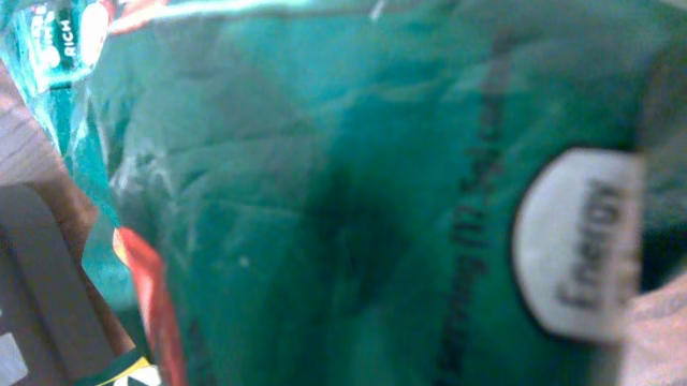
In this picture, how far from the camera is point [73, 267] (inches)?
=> 9.1 inches
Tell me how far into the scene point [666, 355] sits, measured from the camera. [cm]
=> 10.6 centimetres
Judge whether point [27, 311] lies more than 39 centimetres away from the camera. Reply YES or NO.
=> NO
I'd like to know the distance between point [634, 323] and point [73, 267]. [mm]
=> 296 millimetres
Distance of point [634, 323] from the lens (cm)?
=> 10.6 centimetres
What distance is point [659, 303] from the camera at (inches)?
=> 4.0 inches
